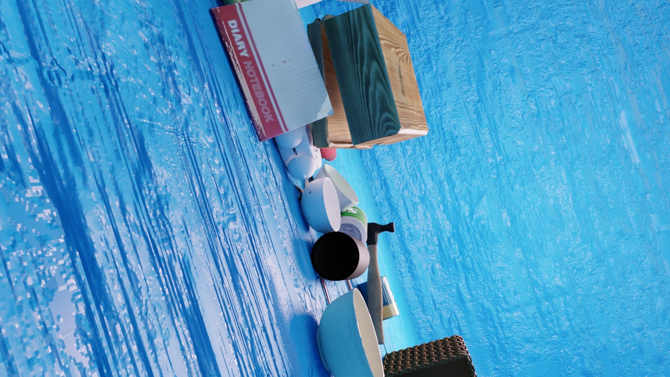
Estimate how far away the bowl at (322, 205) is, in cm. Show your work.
Edges: (323, 177), (323, 233)
Physical span across the line of sight ≈ 10.5 cm
Span in pixels = 233 − 177 = 56 px
Focal length ≈ 480 px
Distance = focal length × physical span / span in pixels = 480 × 10.5 / 56 = 90.0 cm
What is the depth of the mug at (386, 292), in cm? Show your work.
Edges: (380, 276), (395, 316)
Physical span across the line of sight ≈ 11.2 cm
Span in pixels = √((395 − 380)² + (316 − 276)²) = 43 px
Distance = focal length × physical span / span in pixels = 480 × 11.2 / 43 = 125.0 cm
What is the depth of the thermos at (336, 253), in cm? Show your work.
Edges: (310, 256), (369, 256)
Physical span across the line of sight ≈ 11.4 cm
Span in pixels = 369 − 310 = 59 px
Distance = focal length × physical span / span in pixels = 480 × 11.4 / 59 = 92.7 cm
